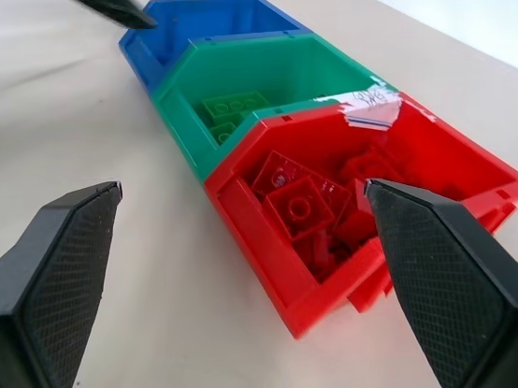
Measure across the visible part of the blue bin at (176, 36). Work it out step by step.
Real span ≈ 17.5 cm
Edge pixels: (126, 57), (267, 1)
Span in pixels = √((267 − 126)² + (57 − 1)²) = 152 px
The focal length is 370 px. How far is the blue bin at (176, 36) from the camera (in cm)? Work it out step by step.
Depth = focal length × real span ÷ span in pixels = 370 × 17.5 ÷ 152 = 42.6 cm
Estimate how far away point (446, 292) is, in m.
0.069
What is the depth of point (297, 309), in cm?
19.4
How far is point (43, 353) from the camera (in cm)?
6.1
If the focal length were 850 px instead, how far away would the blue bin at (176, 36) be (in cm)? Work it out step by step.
Depth = focal length × real span ÷ span in pixels = 850 × 17.5 ÷ 152 = 97.9 cm
